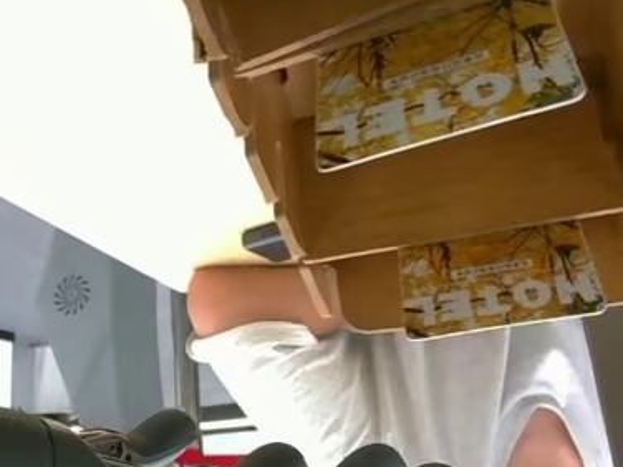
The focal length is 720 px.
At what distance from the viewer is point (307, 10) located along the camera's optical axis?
0.17 meters

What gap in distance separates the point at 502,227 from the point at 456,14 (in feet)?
0.22

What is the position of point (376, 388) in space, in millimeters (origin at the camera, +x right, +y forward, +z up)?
(59, 645, -141)

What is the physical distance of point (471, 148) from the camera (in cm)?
21.3

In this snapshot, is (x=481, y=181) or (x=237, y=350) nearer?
(x=481, y=181)

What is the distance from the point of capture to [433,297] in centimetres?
19.6

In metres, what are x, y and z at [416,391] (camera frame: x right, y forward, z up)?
(0.095, 0.644, -0.144)

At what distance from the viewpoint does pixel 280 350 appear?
0.59 m

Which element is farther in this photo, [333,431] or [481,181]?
[333,431]

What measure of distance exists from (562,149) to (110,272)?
130.0cm

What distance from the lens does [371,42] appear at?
164mm

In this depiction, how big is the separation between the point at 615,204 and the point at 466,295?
0.05 meters

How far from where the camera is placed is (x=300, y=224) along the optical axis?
217mm

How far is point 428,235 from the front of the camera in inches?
8.17

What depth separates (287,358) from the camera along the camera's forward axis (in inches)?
23.52

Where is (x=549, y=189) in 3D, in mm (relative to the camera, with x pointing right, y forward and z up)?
(66, 203, 12)

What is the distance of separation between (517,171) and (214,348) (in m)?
0.43

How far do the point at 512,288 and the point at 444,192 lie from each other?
36mm

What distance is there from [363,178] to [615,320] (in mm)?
203

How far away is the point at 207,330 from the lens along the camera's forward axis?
1.970 ft
